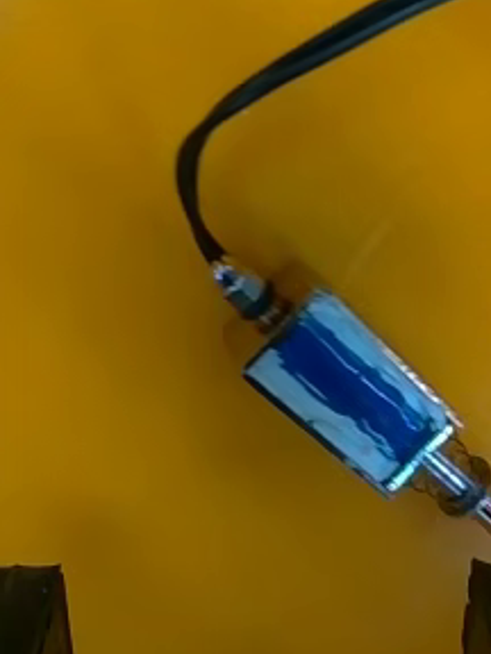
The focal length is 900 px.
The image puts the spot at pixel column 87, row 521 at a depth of fourteen centimetres.
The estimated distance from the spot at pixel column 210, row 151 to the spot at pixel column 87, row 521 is six centimetres.
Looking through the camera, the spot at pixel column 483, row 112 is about twelve centimetres away.
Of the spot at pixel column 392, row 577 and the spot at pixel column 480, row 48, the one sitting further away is the spot at pixel column 392, row 577.
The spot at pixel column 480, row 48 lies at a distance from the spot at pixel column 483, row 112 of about one centimetre.
